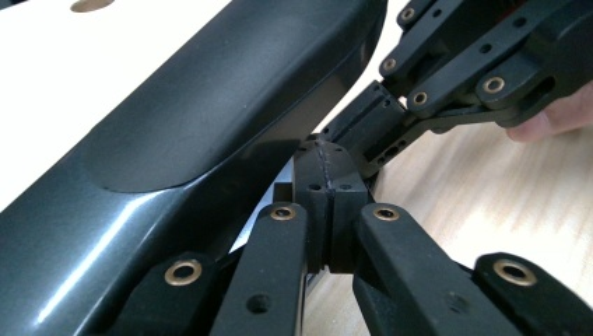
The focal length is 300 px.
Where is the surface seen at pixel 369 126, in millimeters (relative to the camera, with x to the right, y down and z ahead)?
(29, -16, 119)

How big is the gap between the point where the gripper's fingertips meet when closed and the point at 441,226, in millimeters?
71

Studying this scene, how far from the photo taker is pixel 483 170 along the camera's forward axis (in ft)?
0.53

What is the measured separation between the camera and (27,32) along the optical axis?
30.0 cm

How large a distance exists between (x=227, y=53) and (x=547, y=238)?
0.16 meters

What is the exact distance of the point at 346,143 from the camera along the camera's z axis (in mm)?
122

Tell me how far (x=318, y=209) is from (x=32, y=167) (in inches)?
7.65

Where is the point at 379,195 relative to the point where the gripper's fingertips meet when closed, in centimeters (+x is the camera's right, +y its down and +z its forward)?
(3.3, 1.2, 4.4)

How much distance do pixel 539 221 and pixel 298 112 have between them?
13.9 cm

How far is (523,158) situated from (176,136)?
0.18 metres

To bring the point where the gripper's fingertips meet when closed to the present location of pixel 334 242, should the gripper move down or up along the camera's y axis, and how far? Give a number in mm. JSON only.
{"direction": "down", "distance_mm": 18}

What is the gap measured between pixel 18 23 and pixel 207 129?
1.309 ft

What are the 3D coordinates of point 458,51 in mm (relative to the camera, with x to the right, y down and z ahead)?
(63, -45, 117)

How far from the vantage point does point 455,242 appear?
13.8 cm

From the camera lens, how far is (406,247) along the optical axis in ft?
0.20

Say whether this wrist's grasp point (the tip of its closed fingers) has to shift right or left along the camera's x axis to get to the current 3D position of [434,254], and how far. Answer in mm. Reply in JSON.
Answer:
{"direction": "right", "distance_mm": 18}

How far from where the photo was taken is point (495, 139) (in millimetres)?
176

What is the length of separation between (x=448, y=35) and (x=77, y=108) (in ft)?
0.78

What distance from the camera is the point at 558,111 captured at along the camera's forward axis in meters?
0.12

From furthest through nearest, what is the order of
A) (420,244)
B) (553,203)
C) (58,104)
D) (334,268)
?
(58,104)
(553,203)
(334,268)
(420,244)

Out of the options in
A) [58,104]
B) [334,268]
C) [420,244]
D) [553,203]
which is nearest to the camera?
[420,244]

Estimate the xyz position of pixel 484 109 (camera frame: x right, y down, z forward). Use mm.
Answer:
(61, -19, 98)

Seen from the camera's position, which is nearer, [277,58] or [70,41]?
[277,58]

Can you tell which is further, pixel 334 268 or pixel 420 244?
pixel 334 268

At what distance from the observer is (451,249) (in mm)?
135

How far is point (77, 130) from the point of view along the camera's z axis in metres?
0.20
